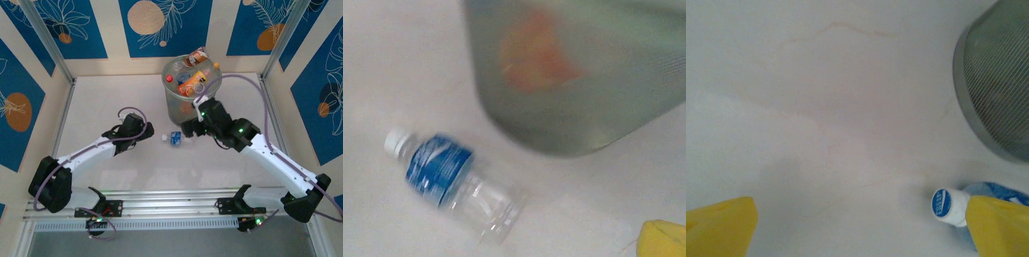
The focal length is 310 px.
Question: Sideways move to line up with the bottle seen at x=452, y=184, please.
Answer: 28mm left

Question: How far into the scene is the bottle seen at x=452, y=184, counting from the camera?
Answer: 304mm

